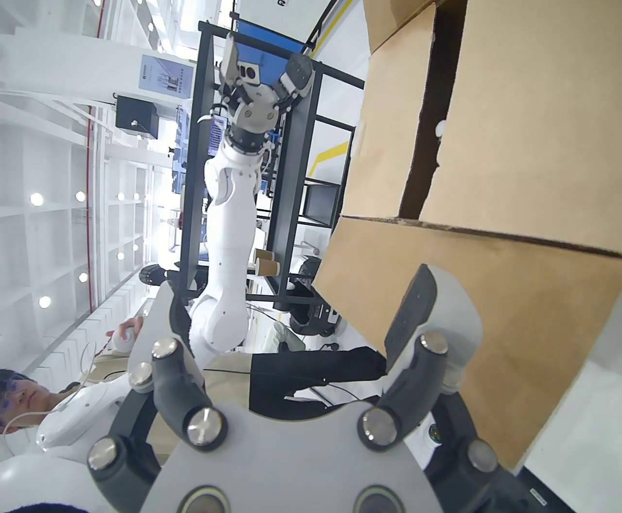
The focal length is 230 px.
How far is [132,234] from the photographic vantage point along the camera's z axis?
15.897 feet

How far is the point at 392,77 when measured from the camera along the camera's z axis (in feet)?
0.892

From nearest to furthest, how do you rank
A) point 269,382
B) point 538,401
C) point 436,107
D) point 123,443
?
point 123,443, point 538,401, point 436,107, point 269,382

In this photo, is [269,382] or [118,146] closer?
[269,382]

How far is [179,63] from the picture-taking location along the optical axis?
266.7cm

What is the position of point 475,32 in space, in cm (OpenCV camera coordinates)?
(14.1, -18.6, 16.8)

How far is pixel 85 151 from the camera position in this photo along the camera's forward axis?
12.729ft

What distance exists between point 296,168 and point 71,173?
4.913 meters

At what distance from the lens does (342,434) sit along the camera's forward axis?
0.057m

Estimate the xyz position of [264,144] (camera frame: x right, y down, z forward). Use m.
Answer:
(-0.072, -0.204, 0.413)

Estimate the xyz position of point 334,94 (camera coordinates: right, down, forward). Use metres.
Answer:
(0.299, -1.590, 2.187)

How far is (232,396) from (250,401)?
0.089 meters

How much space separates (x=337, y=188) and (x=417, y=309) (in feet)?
6.302

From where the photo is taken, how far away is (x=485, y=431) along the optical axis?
5.06 inches

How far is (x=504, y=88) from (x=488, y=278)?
0.132 meters

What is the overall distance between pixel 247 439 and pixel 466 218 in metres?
0.186

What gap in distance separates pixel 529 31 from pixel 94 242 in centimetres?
561.5

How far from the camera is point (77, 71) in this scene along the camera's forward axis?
240.8 centimetres

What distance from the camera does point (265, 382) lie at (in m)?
0.880

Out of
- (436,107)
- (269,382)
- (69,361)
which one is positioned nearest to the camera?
(436,107)

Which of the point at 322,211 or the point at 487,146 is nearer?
the point at 487,146

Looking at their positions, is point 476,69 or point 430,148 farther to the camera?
point 430,148

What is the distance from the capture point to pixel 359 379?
1033 millimetres
